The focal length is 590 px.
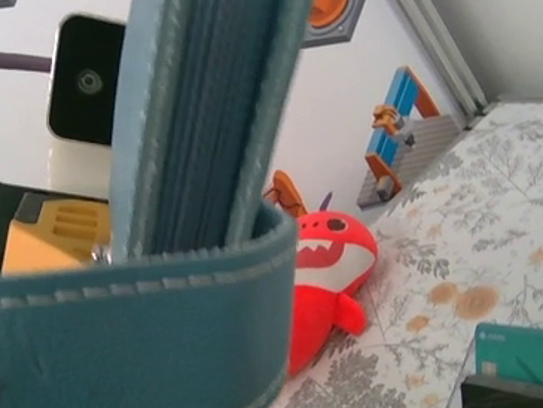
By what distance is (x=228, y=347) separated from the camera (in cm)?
6.9

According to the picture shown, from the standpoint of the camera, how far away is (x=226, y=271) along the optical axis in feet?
0.23

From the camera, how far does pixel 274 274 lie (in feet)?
0.24

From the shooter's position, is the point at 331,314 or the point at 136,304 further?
the point at 331,314

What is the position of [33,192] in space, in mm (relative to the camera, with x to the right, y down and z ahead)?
(-80, -4, 191)

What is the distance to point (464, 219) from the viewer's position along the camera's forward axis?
63.9 cm

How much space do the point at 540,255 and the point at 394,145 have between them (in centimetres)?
34.9

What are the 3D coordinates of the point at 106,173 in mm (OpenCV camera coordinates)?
(-60, -11, 208)

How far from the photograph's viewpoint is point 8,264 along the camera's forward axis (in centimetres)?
13.6

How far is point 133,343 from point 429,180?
717 millimetres

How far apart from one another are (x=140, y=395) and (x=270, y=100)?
0.04 metres

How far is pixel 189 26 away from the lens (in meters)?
0.07

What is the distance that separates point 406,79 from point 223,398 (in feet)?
2.68

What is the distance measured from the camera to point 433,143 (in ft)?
2.87

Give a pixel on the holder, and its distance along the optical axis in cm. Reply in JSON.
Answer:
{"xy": [207, 96], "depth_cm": 7.2}

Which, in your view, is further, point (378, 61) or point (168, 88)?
point (378, 61)

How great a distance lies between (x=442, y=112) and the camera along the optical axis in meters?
0.87

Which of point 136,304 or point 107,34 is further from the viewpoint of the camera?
point 107,34
